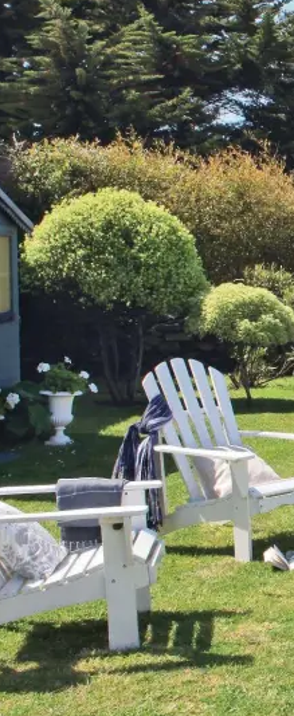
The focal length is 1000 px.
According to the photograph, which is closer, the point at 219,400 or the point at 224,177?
the point at 219,400

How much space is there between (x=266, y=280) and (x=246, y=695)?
1074cm

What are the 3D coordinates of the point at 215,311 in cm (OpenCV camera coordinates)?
(79, -54, 1161)

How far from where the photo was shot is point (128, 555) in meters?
4.01

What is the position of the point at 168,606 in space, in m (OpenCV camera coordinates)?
(0.10, 1.13, 4.60)

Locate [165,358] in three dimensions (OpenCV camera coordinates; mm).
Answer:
(276, 8, 14699)

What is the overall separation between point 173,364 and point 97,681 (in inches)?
109

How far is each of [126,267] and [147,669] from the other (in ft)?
25.3

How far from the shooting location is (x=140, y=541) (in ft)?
14.6

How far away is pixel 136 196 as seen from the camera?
38.4ft

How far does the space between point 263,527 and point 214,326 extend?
5778 mm

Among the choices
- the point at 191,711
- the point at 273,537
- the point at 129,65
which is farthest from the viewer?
the point at 129,65

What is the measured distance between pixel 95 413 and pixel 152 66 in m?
14.5

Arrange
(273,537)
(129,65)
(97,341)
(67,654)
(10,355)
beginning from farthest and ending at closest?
(129,65)
(97,341)
(10,355)
(273,537)
(67,654)

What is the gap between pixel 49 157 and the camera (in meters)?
14.9

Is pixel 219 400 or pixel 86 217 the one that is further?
pixel 86 217

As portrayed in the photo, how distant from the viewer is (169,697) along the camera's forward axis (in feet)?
11.7

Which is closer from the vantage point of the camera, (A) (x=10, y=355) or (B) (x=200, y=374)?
(B) (x=200, y=374)

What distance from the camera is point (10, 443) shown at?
9251 mm

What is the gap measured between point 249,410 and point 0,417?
12.9 ft

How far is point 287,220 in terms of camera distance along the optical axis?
1522 cm

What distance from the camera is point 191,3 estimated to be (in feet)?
81.8

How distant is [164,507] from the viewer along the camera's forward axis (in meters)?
5.55
